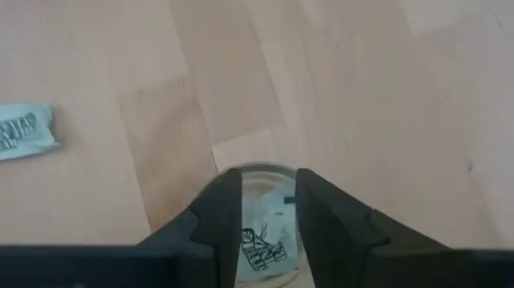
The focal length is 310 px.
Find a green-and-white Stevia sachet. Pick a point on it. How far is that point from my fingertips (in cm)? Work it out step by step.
Where the fingertips would meet: pixel (266, 192), depth: about 10.9 cm
Green-and-white Stevia sachet: pixel (10, 134), depth: about 19.2 cm
Forward = object depth - fingertip depth = 19.2 - 10.9 = 8.3 cm
Right of the fingertips: about -15.1 cm
Down from the fingertips: about -2.1 cm
Total distance = sqrt(forward^2 + right^2 + down^2) = sqrt(8.3^2 + (-15.1)^2 + (-2.1)^2) = 17.4 cm
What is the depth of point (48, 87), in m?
0.20
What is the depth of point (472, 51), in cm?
19.4
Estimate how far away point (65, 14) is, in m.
0.21
